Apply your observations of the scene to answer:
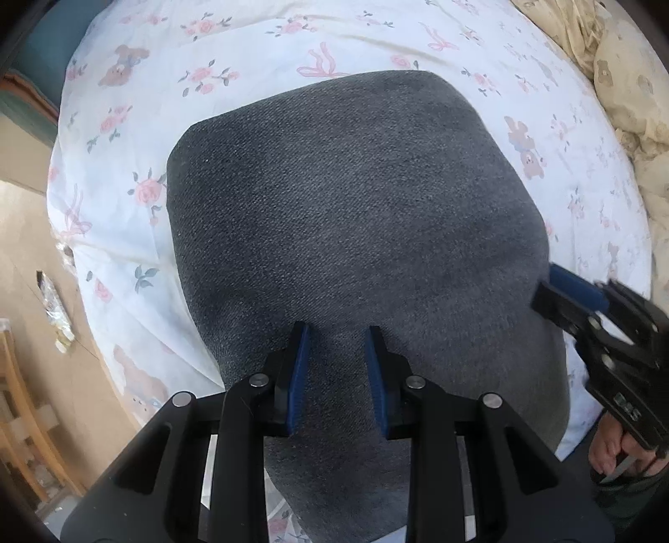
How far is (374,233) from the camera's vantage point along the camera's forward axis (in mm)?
116

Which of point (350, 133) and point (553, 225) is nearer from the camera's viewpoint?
point (350, 133)

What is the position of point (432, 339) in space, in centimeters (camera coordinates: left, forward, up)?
(-4.8, 11.8, -3.5)

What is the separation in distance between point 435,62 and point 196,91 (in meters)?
0.229

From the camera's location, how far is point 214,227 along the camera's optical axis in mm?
110

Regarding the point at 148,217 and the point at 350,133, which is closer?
the point at 350,133

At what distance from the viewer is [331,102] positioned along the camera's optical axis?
118 mm

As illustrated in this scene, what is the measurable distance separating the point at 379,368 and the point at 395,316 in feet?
0.116

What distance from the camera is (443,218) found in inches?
4.70

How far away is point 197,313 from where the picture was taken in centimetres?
11.4

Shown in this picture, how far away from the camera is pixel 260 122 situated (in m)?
0.112

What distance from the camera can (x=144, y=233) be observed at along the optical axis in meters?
0.136

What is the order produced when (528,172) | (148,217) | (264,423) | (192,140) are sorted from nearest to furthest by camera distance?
(264,423) → (192,140) → (148,217) → (528,172)

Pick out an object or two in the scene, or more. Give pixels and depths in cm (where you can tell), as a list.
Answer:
- crumpled cream quilt (626,83)
- white floral bed sheet (125,208): 13.4 cm
- wooden floor (24,250)

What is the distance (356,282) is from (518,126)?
266 mm

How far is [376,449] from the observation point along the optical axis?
108mm

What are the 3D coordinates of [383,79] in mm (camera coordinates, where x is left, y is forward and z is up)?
(-29, 123, 115)

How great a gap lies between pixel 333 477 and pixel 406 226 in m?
0.136
